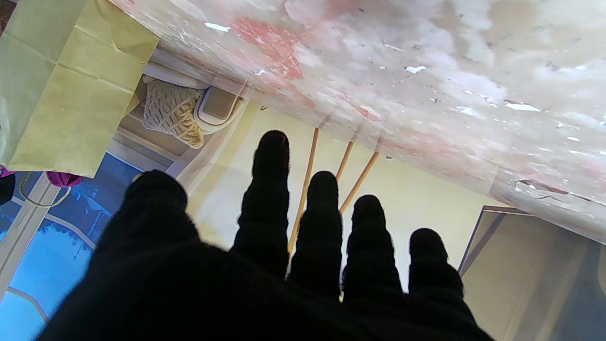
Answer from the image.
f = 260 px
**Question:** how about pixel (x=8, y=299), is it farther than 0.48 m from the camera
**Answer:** Yes.

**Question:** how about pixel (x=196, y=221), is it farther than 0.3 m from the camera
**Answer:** Yes.

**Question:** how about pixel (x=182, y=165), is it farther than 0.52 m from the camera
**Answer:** Yes.

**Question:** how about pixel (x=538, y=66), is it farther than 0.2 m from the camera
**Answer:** No.

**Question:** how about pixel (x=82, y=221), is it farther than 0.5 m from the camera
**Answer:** Yes.

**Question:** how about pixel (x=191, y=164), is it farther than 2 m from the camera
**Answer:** No.

